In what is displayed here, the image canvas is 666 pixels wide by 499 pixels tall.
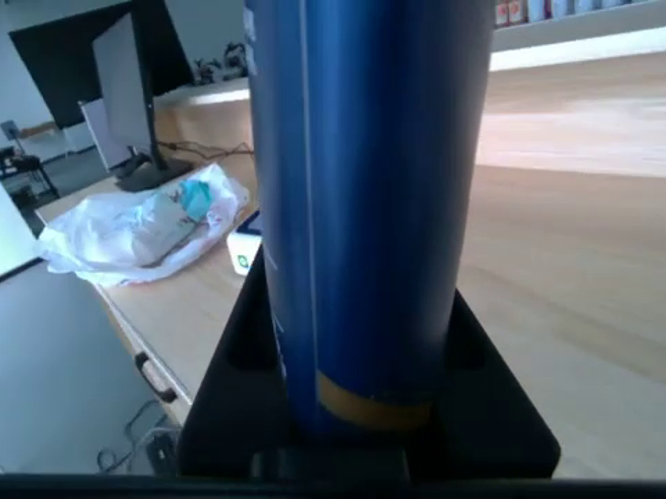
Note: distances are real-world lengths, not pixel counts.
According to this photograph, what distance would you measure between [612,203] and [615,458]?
294 mm

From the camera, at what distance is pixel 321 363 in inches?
2.51

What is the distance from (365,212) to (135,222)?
28.32 inches

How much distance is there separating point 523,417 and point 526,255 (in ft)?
1.335

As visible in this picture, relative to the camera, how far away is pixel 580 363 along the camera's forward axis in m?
0.326

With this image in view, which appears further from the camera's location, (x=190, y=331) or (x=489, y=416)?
(x=190, y=331)

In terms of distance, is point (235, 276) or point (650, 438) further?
point (235, 276)

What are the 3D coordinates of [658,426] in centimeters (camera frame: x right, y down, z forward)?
(18.9, 10.3, 27.5)

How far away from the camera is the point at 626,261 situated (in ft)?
1.305

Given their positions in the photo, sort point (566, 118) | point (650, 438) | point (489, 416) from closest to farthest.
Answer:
point (489, 416), point (650, 438), point (566, 118)

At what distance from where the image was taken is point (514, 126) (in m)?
0.598

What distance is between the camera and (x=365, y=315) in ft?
0.192

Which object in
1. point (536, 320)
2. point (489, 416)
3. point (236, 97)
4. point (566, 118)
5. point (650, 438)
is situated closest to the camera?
point (489, 416)

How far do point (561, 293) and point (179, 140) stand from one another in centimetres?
143.4

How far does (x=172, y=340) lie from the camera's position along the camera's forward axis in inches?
19.28

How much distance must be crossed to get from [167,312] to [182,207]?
30.6 centimetres

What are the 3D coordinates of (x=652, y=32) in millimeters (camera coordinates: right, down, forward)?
(255, -174, 378)

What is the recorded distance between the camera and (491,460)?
0.065 metres

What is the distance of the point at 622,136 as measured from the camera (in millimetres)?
503

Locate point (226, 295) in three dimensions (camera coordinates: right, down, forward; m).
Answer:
(-0.126, 0.055, 0.532)

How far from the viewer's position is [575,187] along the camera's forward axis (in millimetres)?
525

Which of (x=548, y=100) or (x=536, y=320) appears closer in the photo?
(x=536, y=320)
